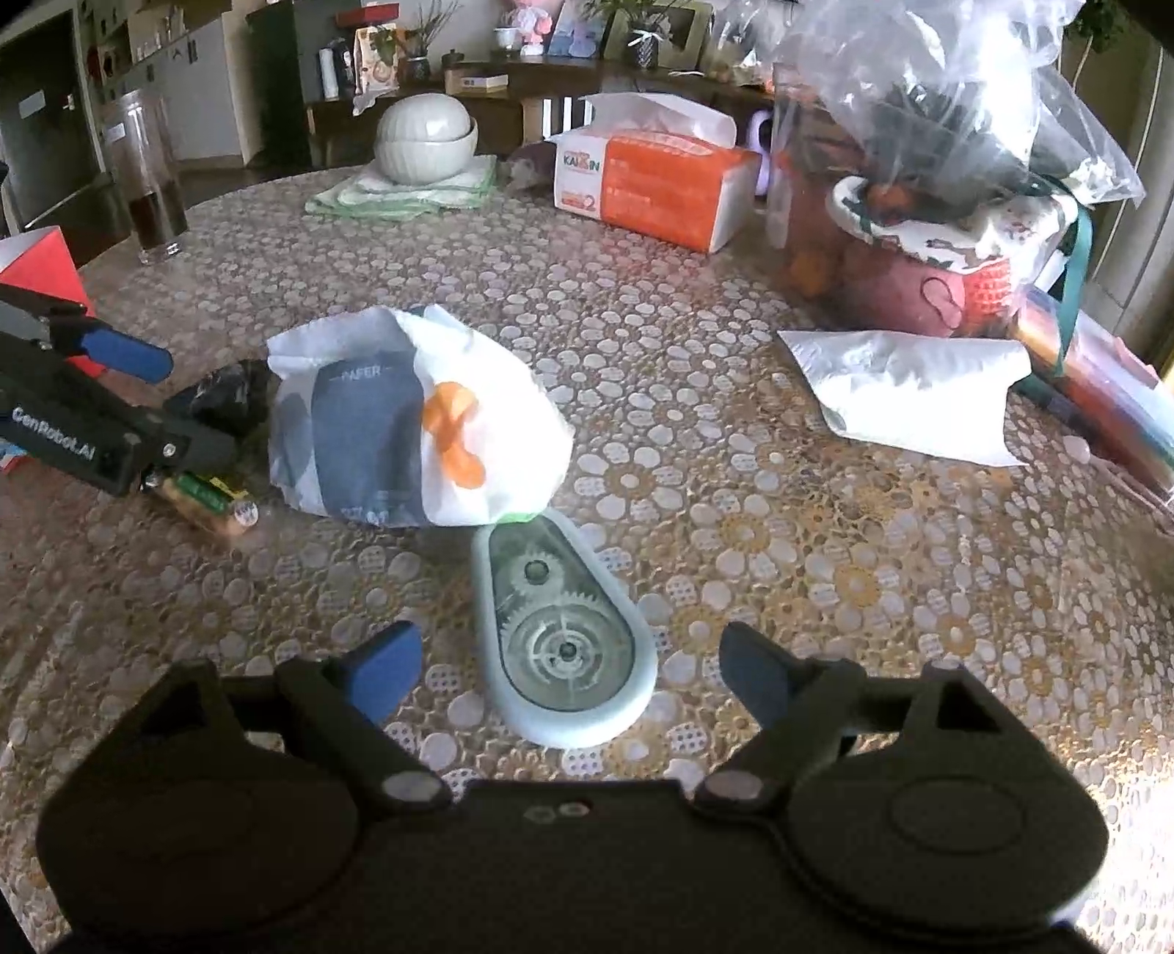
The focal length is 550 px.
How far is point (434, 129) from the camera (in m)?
0.366
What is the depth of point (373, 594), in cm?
17.7
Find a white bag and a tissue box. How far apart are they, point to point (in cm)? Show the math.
White bag: at (405, 419), depth ≈ 16.9 cm
Tissue box: at (682, 190), depth ≈ 31.6 cm
Gap in the image plane ≈ 21.9 cm
Depth gap = 31.6 - 16.9 = 14.7 cm
Distance = √(gap in the image plane² + depth gap²) = √(21.9² + 14.7²) = 26.4 cm
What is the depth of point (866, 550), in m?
0.196
